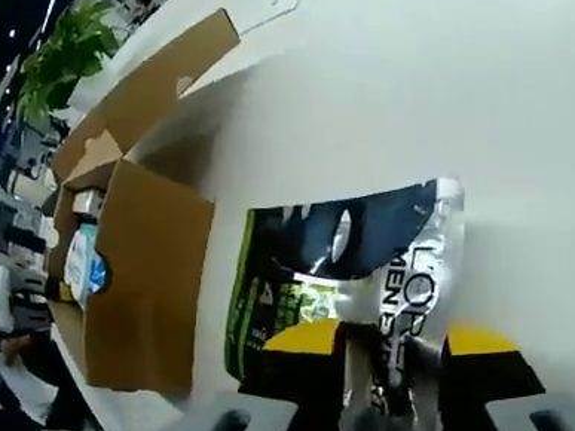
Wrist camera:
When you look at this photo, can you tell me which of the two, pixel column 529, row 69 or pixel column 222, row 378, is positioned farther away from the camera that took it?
Pixel column 222, row 378
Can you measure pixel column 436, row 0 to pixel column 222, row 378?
Roughly 0.339 m
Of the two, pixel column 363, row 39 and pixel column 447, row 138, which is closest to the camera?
Pixel column 447, row 138
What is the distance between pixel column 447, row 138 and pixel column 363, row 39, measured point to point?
Roughly 0.125 m
